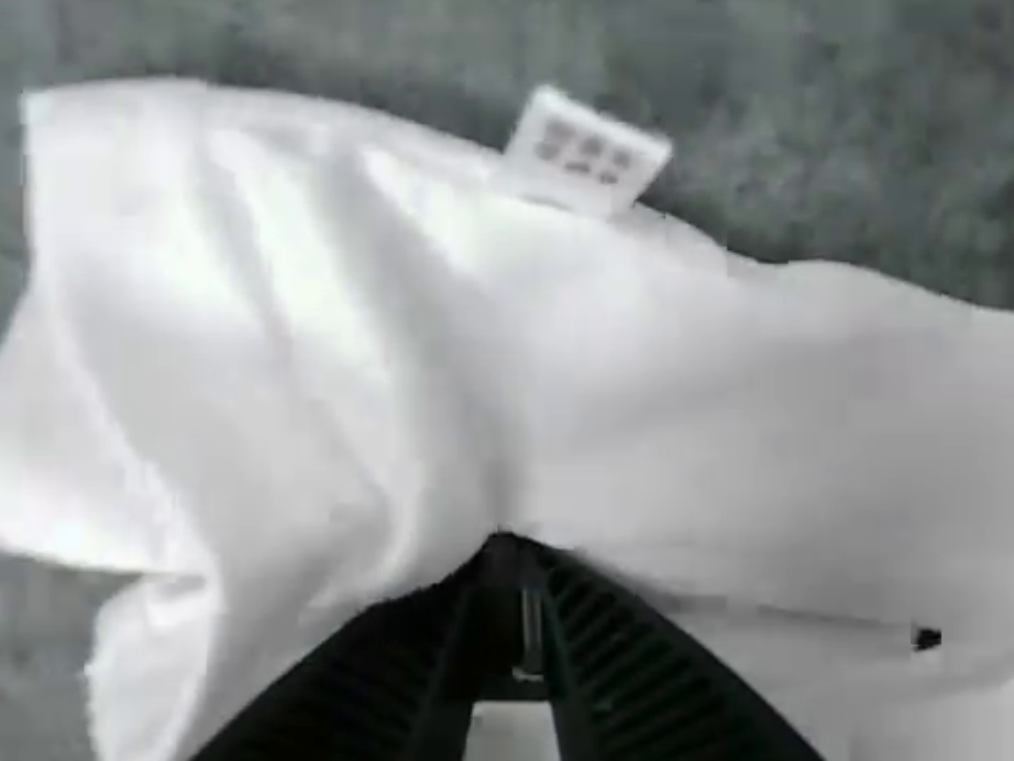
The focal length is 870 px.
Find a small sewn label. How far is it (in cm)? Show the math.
Pixel: (576, 157)
Edge pixels: (514, 132), (646, 189)
Size in the image = sqrt((646 - 514)^2 + (189 - 132)^2) = 144 px
Physical size: about 1.7 cm
Distance = focal length * physical size / size in the image = 870 * 1.7 / 144 = 10.3 cm
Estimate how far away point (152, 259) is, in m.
0.10
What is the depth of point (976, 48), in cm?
10.6
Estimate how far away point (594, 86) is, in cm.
10.7
